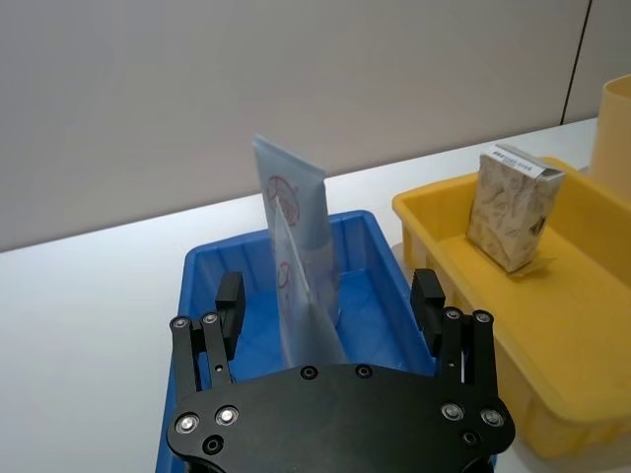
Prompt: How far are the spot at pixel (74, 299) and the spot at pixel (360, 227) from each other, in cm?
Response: 32 cm

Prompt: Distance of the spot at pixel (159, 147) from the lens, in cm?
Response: 48 cm

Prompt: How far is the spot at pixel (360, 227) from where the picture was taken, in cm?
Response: 38 cm

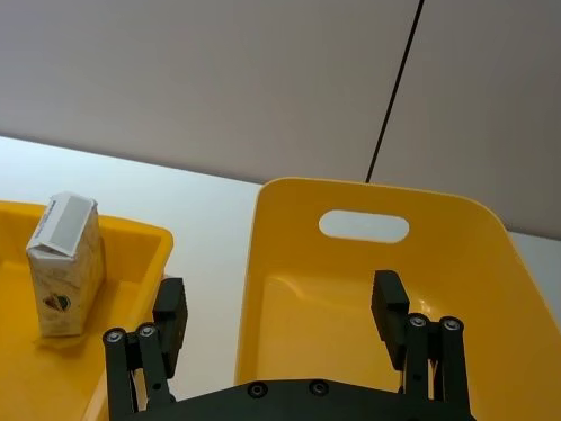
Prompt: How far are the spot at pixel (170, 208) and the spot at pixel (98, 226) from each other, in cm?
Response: 15 cm

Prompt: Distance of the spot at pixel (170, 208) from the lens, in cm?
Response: 50 cm

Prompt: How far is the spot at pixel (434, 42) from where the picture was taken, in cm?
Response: 43 cm

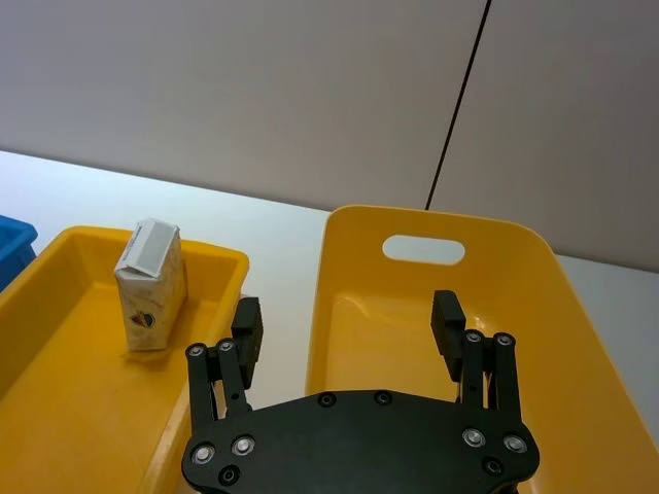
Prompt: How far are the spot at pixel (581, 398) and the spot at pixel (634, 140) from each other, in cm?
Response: 31 cm

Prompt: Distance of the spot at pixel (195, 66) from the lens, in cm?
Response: 46 cm

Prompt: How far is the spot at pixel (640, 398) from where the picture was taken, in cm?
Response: 40 cm

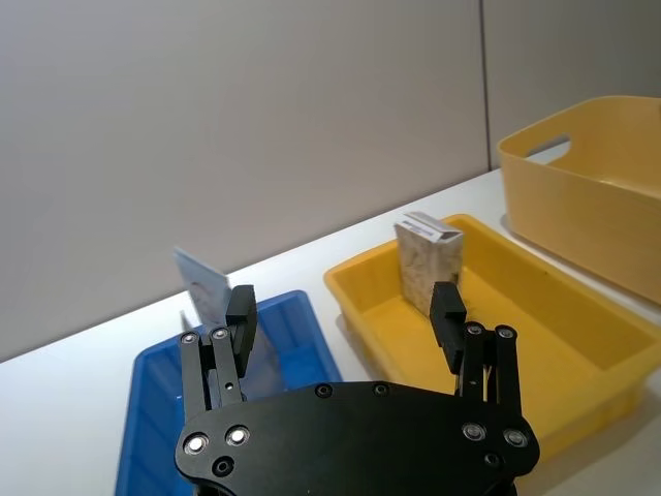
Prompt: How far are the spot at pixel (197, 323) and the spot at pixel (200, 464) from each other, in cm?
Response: 45 cm

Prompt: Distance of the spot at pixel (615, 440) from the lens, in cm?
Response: 30 cm

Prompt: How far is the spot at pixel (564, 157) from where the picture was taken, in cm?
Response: 54 cm

